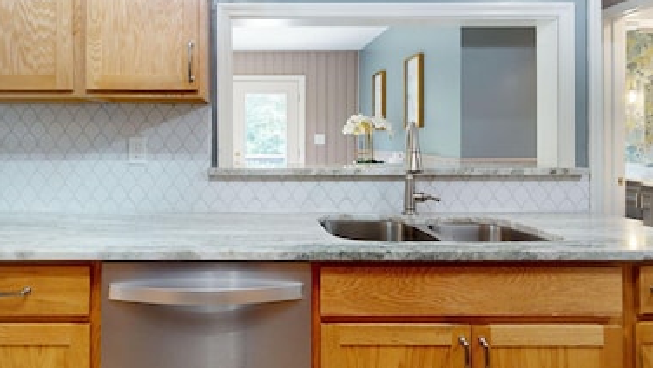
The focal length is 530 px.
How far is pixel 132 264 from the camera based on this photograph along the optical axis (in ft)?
4.72

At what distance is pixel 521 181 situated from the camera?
236cm

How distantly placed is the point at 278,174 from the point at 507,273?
0.96 metres

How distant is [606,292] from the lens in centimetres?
164

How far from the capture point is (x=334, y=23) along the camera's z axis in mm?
2225

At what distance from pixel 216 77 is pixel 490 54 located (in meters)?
1.80

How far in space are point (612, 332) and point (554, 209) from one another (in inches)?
32.3

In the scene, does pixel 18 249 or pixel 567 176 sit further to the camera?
pixel 567 176

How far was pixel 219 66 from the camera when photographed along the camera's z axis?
2105 millimetres

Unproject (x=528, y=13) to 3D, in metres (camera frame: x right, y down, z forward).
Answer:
(0.81, -0.71, 2.28)

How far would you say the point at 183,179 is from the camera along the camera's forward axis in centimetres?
214

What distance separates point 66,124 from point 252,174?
2.60 feet

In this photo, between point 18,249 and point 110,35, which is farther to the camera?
point 110,35

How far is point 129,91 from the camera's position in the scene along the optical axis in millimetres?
1724

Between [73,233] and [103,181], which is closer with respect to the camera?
[73,233]

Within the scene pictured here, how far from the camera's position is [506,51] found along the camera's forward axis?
10.5ft

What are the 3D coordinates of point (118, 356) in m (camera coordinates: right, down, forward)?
(-0.58, 0.48, 1.45)

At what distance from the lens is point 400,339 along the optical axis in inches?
61.4

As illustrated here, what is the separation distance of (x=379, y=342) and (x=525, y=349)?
1.33 feet

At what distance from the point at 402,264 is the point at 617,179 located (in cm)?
249

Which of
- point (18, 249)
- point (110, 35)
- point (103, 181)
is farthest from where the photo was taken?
point (103, 181)

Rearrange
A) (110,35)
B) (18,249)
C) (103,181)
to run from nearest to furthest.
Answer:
(18,249), (110,35), (103,181)

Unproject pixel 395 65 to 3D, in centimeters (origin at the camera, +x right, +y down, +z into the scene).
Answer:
(65, -118, 534)
